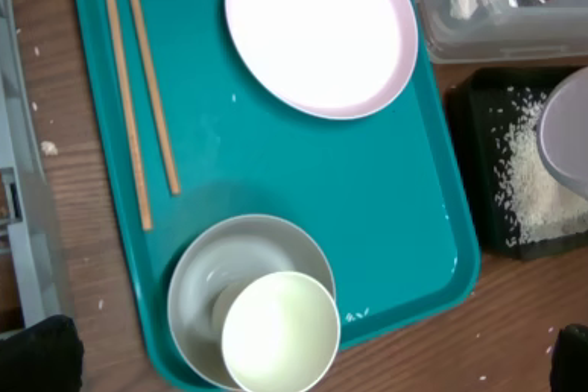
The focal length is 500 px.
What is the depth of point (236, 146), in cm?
40.5
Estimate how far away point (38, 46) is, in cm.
36.3
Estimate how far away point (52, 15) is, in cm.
37.0
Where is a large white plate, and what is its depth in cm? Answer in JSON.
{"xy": [319, 6], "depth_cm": 45.5}
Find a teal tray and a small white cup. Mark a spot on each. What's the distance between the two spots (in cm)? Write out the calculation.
Teal tray: at (356, 180), depth: about 44.3 cm
Small white cup: at (275, 310), depth: about 30.7 cm
Offset across the image: about 9.8 cm
Depth offset = 44.3 - 30.7 = 13.6 cm
Total distance = sqrt(offset across the image^2 + depth offset^2) = sqrt(9.8^2 + 13.6^2) = 16.8 cm
